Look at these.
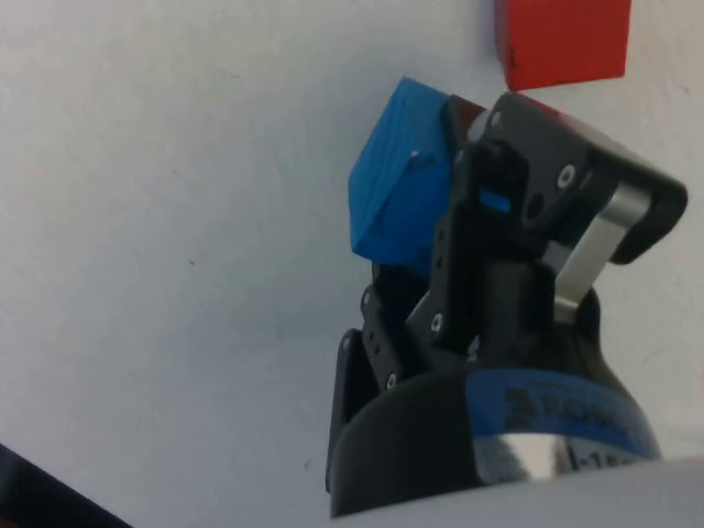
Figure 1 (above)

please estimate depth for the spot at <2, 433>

58.5 centimeters

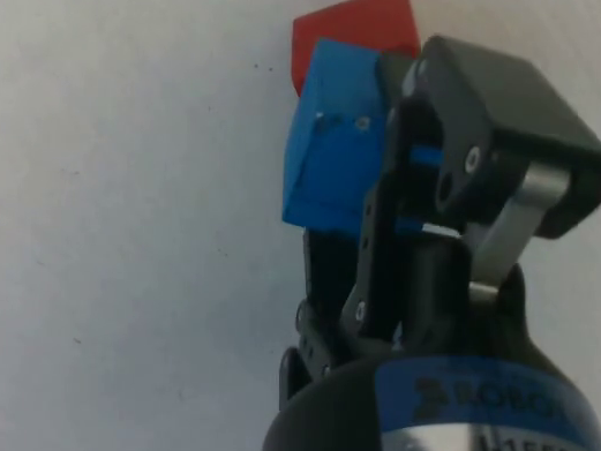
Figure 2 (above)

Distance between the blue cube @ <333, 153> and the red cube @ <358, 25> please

7.7 centimeters

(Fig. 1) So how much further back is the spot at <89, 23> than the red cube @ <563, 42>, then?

6.3 centimeters

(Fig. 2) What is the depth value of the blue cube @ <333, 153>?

22.9 centimeters

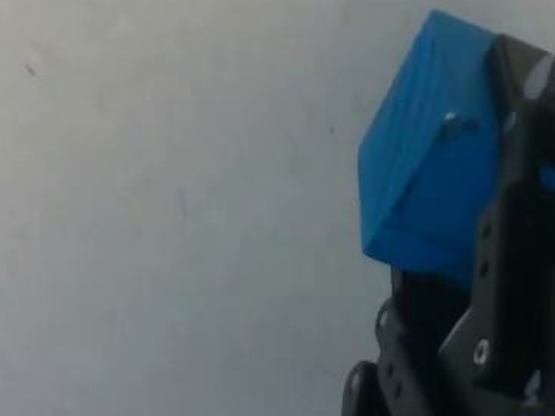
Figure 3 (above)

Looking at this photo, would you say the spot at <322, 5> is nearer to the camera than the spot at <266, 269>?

yep

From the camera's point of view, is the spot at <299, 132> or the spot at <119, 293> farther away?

the spot at <119, 293>

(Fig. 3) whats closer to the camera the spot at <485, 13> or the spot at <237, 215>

the spot at <485, 13>

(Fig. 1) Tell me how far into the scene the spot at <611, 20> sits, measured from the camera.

25.8 centimeters

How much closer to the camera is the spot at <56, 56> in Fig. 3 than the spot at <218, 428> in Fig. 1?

16.7 centimeters

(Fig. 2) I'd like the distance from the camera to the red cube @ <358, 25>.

28.2 centimeters

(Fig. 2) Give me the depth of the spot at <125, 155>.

35.1 centimeters

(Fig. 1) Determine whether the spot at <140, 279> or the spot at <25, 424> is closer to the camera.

the spot at <140, 279>

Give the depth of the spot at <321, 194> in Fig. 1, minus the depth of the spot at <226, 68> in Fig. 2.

7.3 centimeters

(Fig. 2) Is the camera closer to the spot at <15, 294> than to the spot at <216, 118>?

nope

